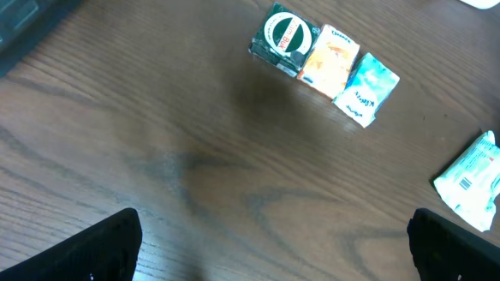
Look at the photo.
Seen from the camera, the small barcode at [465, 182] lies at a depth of 13.7 in.
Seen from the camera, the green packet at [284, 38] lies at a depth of 12.1 in.
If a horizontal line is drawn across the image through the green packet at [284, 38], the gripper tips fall below it.
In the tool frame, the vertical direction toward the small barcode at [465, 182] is down.
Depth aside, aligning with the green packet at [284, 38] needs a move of 0.5 in to the right and 1.0 in up.
